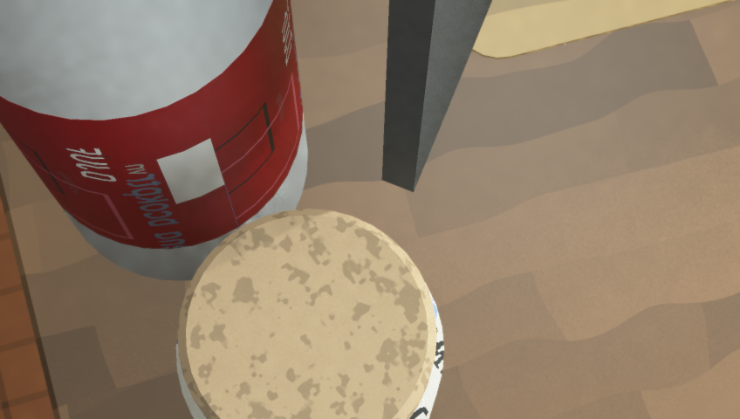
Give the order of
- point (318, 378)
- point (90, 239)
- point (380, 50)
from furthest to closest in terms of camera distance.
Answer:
point (380, 50) > point (90, 239) > point (318, 378)

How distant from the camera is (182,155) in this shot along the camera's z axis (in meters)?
0.346

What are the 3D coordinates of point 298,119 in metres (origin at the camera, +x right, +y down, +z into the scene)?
(-0.019, -0.024, 0.413)

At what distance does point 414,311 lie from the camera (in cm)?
33.3

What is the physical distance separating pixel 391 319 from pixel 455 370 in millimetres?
122

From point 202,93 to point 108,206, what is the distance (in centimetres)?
7.3

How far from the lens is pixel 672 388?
0.450 meters

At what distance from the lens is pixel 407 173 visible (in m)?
0.350

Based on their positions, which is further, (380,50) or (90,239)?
(380,50)

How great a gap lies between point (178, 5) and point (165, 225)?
0.415 ft

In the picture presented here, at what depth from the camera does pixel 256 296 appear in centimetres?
33.4

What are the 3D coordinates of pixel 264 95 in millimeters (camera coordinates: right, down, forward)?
(-24, -26, 353)

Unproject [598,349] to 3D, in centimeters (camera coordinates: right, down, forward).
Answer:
(6.7, 4.1, 45.3)

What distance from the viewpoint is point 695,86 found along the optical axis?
47.4 centimetres

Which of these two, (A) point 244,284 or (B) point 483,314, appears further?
(B) point 483,314

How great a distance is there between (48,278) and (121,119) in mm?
156

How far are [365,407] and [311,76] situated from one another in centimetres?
17.0

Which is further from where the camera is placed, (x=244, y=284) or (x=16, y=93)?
(x=244, y=284)

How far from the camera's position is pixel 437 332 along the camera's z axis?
35.1 cm

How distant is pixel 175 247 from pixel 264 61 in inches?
3.82

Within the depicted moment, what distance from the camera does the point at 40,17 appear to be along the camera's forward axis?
27.1 centimetres

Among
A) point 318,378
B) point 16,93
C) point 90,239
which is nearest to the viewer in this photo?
point 16,93

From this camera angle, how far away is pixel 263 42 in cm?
32.7
